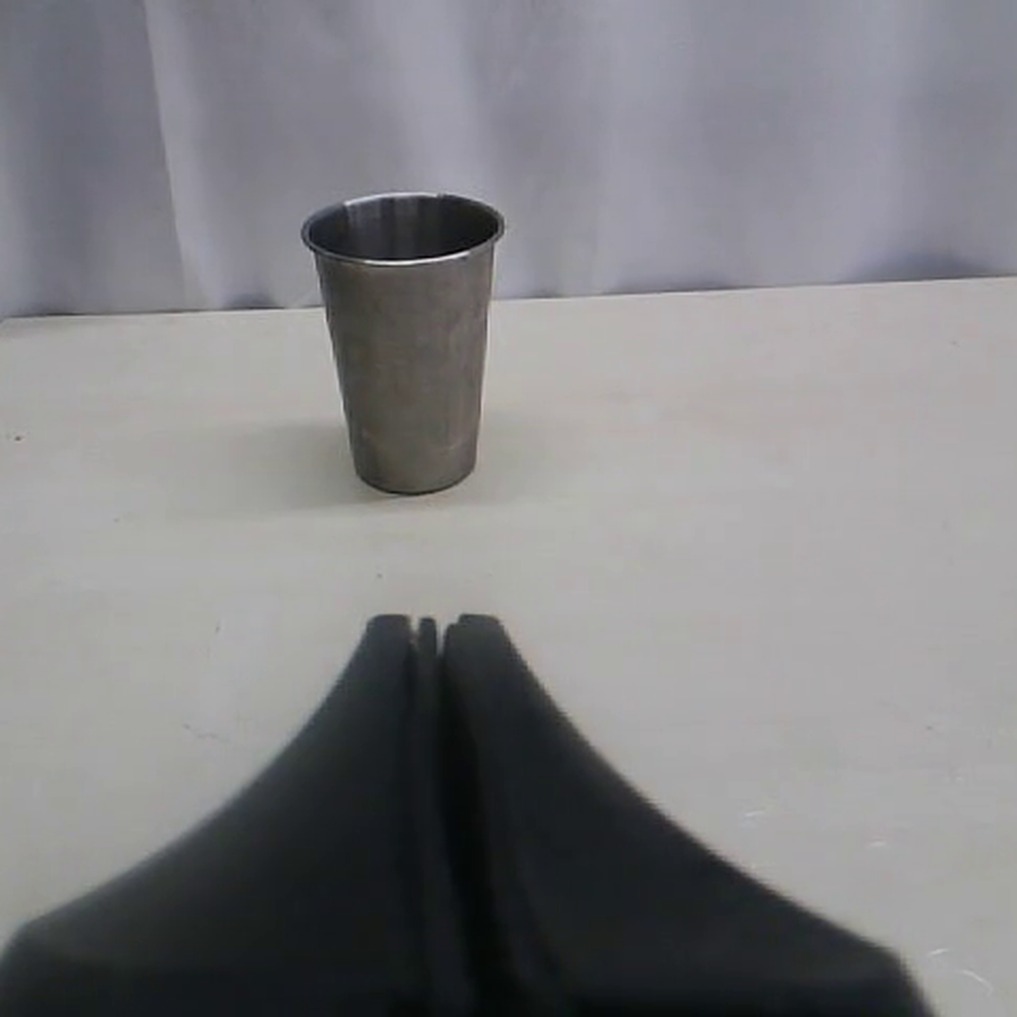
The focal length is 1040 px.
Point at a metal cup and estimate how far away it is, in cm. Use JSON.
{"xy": [403, 342], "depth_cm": 45.0}
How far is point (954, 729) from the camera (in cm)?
36.1
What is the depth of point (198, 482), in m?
0.52
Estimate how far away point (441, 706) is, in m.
0.10
